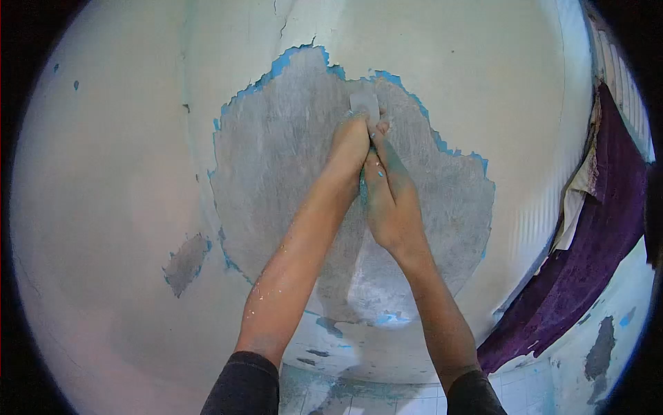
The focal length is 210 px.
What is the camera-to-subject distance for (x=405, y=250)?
21.2 centimetres

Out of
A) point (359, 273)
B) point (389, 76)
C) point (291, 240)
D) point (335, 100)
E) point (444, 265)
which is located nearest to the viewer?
point (291, 240)

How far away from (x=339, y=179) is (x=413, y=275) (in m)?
0.137

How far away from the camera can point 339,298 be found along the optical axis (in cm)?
56.5

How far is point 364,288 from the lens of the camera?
52.5 centimetres

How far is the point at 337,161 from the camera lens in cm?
22.9

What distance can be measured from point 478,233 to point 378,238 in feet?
0.962

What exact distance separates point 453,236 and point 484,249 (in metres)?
0.094

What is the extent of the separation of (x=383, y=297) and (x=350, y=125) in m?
0.458

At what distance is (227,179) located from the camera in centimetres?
41.9

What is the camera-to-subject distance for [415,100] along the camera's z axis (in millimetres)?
270

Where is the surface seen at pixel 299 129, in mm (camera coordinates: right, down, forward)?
(-63, -144, 333)

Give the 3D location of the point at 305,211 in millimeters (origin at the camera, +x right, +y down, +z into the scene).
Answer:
(-34, -4, 233)

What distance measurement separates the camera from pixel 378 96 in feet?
0.903

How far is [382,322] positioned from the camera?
612 millimetres

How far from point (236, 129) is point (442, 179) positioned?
38.4 centimetres

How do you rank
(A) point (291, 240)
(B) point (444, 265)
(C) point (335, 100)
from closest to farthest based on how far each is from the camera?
(A) point (291, 240) < (C) point (335, 100) < (B) point (444, 265)

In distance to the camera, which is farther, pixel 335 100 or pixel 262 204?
pixel 262 204

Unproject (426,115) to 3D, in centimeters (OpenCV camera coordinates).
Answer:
(13.7, -15.3, 27.8)

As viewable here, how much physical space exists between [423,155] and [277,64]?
0.928ft

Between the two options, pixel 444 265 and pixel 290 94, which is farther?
pixel 444 265

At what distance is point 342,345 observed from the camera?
2.514ft
